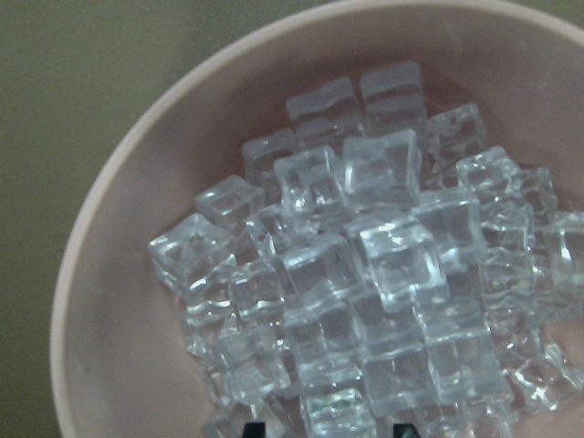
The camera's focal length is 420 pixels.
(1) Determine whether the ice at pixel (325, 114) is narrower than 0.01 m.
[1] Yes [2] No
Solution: 2
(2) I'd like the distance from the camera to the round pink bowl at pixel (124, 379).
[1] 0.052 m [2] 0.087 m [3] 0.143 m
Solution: 3
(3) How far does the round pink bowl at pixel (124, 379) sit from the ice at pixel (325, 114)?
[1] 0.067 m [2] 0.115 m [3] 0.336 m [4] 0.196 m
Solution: 2
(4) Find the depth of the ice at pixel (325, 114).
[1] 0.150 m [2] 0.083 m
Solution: 1
